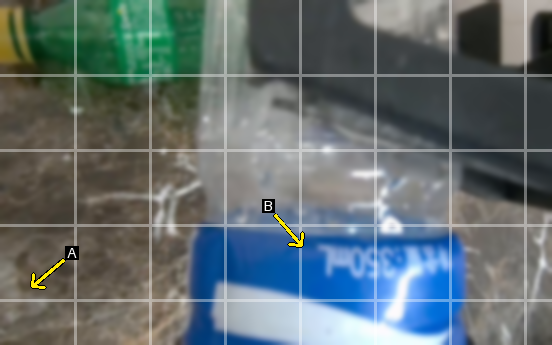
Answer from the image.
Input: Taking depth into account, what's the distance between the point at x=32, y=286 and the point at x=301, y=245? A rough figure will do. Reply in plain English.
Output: About 8 inches apart.
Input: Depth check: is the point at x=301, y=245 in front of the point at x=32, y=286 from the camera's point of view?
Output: yes
